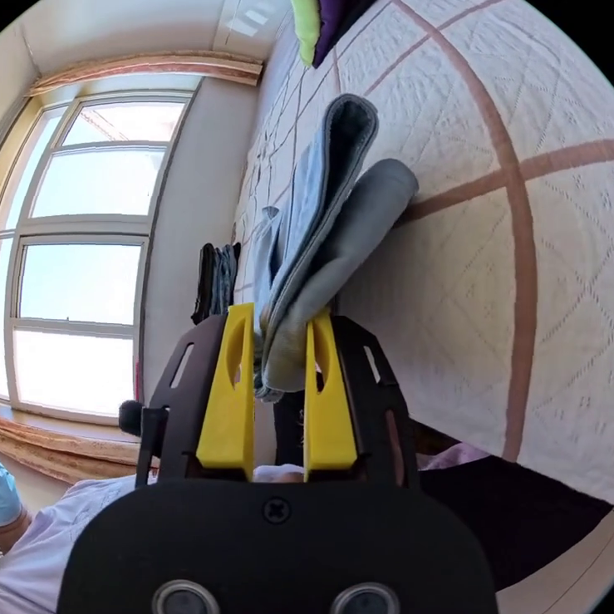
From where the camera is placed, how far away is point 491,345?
11.4cm

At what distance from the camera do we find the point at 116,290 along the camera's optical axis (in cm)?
126.2

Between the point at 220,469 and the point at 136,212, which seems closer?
the point at 220,469

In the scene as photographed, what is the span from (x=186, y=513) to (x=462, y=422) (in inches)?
7.11

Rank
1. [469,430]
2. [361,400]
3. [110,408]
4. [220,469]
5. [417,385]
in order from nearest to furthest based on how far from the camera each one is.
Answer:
[220,469], [361,400], [469,430], [417,385], [110,408]

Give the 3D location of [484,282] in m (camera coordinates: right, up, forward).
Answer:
(0.107, 0.018, 0.119)

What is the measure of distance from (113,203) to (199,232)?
78.0 centimetres

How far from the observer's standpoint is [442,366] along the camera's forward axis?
0.148 meters

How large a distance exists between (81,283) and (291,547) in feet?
6.353

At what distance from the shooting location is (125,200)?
127.7 cm

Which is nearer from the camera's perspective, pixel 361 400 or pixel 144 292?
pixel 361 400

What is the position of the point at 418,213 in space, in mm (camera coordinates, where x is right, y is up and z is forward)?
(88, 75, 168)

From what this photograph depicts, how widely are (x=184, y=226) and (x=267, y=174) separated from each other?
2.921ft

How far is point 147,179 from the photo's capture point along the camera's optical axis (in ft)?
4.376

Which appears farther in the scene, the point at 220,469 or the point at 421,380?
the point at 421,380

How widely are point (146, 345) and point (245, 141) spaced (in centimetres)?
153.5

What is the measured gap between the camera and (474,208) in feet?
0.403

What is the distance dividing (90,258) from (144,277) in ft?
1.773

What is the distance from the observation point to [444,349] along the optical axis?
14.6 centimetres

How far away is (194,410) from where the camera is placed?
0.210 ft

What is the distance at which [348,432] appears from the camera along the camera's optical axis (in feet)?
0.211

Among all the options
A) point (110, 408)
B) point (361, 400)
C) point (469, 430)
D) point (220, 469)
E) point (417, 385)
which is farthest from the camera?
point (110, 408)

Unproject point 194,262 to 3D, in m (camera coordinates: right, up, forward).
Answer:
(-0.681, 0.289, 1.312)
